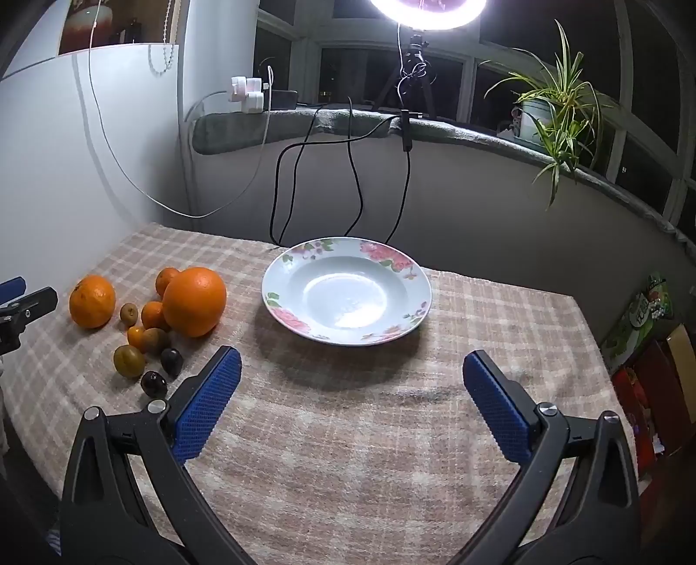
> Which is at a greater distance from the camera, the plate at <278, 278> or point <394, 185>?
My answer is point <394, 185>.
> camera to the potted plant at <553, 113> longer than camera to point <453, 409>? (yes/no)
yes
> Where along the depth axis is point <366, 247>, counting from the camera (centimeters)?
That's 34.5 cm.
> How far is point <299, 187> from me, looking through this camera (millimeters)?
Depth: 479 mm.
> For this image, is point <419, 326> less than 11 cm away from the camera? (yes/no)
no
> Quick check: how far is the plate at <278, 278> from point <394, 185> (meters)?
Straight line: 0.269 m.
